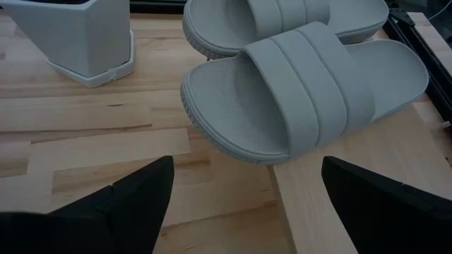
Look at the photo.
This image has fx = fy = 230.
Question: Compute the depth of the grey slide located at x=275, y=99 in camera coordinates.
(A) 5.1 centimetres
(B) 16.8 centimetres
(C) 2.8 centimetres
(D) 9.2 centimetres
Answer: (B) 16.8 centimetres

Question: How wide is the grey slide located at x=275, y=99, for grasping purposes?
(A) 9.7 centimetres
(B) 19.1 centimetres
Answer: (A) 9.7 centimetres

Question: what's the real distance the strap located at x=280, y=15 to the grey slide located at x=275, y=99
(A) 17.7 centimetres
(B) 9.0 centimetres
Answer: (B) 9.0 centimetres

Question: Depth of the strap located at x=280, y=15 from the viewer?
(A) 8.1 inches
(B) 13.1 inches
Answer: (A) 8.1 inches

